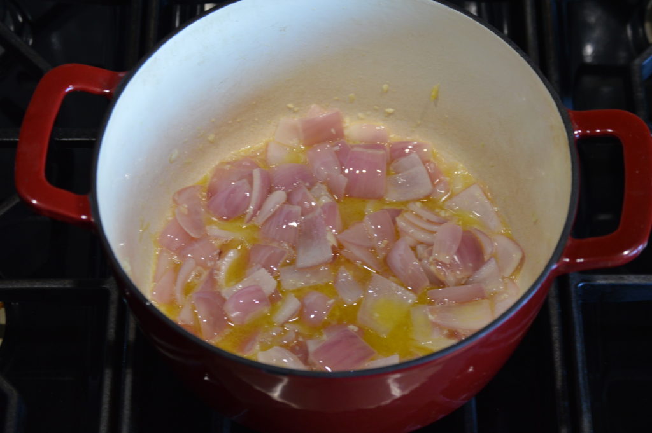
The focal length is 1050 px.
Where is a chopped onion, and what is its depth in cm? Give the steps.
Pixel: (342, 352)
Endpoints: (309, 357), (373, 349)
Span in the image = sqrt((373 - 309)^2 + (357 - 349)^2) = 64 px
Actual span ≈ 3.3 cm
Distance = focal length * actual span / span in the image = 1050 * 3.3 / 64 = 54.1 cm
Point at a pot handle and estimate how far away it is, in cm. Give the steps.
Pixel: (41, 140)
Endpoints: (39, 213), (71, 63)
Span in the image = sqrt((71 - 39)^2 + (213 - 63)^2) = 153 px
Actual span ≈ 7.6 cm
Distance = focal length * actual span / span in the image = 1050 * 7.6 / 153 = 52.2 cm
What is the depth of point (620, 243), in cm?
49.4
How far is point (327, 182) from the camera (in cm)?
65.4
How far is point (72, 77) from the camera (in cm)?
54.3
